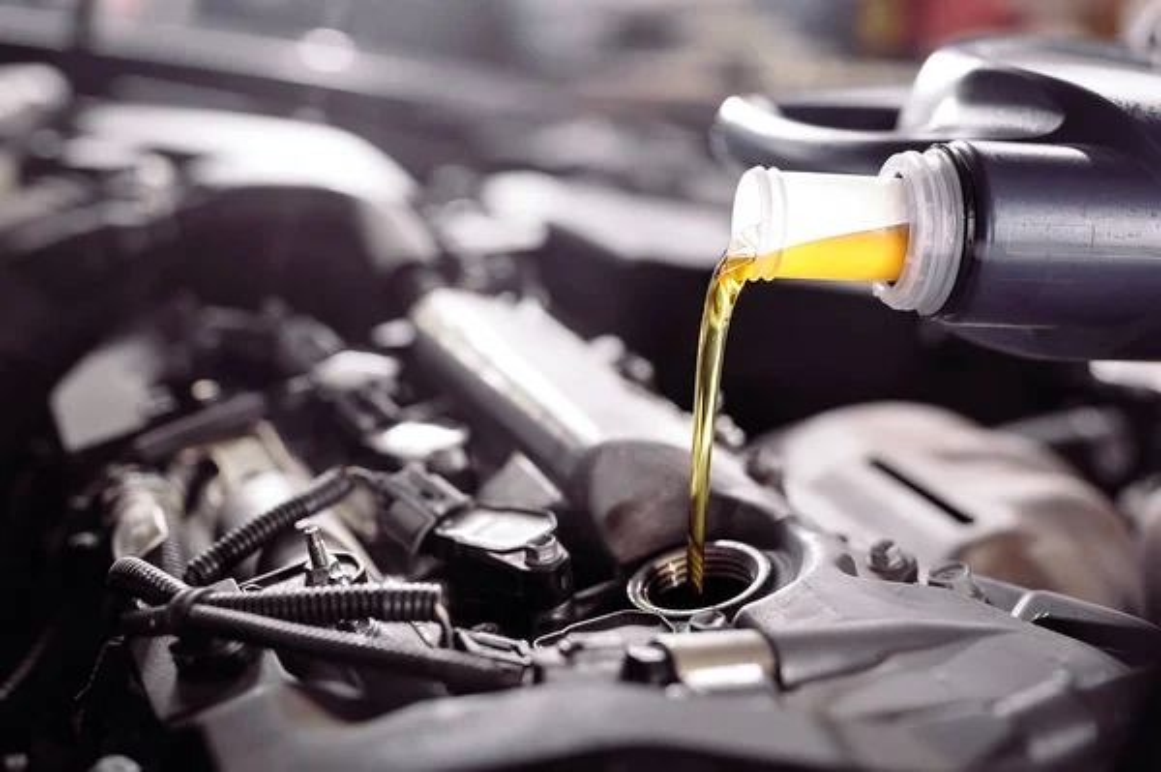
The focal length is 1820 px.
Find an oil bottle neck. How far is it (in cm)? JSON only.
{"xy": [927, 231], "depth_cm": 53.4}
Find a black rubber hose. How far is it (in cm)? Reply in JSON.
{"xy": [353, 651], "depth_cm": 50.3}
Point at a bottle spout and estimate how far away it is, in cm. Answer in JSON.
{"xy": [821, 225], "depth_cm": 53.5}
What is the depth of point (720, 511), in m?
0.616
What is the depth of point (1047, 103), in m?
0.581
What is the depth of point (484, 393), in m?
0.696
